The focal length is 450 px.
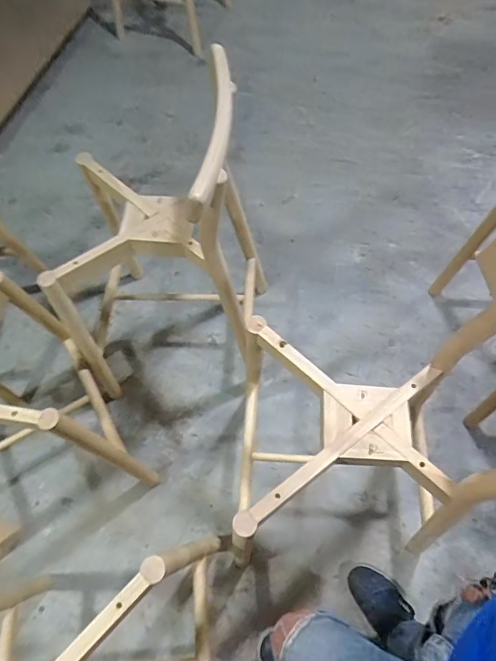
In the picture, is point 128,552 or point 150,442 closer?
point 128,552

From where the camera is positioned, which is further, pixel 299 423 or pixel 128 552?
pixel 299 423

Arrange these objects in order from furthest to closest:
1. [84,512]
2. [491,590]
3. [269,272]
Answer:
[269,272] → [84,512] → [491,590]

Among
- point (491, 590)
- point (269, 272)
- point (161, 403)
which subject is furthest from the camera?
point (269, 272)

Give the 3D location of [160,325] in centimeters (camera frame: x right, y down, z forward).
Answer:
(-32.6, -1.8, 166.5)

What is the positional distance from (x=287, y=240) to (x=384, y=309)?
0.48 meters

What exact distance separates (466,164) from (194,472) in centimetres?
152.6

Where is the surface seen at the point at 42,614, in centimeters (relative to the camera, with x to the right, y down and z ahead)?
(-53.8, 74.4, 116.7)

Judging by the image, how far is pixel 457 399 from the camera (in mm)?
1334

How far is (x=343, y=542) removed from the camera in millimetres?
1211

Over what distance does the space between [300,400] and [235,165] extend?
1075 mm

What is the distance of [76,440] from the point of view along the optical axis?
886mm

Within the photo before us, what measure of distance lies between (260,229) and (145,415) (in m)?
0.85

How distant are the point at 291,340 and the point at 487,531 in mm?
756

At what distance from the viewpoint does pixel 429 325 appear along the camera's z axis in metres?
1.48

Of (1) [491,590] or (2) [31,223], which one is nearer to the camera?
(1) [491,590]

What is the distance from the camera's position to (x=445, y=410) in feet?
4.39

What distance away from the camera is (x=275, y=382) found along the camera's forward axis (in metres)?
1.42

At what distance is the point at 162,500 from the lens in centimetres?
128.8

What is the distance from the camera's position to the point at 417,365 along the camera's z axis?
1.43 metres

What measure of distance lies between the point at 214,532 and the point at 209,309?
758 mm

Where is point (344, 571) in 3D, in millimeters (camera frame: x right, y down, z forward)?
(255, 639, 1182)

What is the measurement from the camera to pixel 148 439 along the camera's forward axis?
54.44 inches
